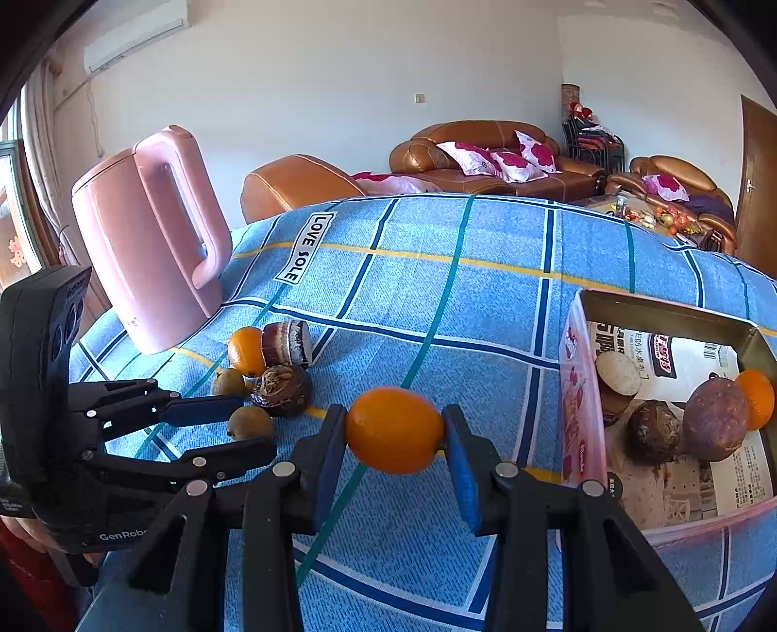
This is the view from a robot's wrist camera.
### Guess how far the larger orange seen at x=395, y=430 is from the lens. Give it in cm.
10.4 centimeters

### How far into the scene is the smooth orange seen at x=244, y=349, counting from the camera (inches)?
7.6 inches

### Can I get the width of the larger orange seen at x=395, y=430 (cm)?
3.7 centimeters

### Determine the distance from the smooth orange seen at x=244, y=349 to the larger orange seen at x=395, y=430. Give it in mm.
140 millimeters

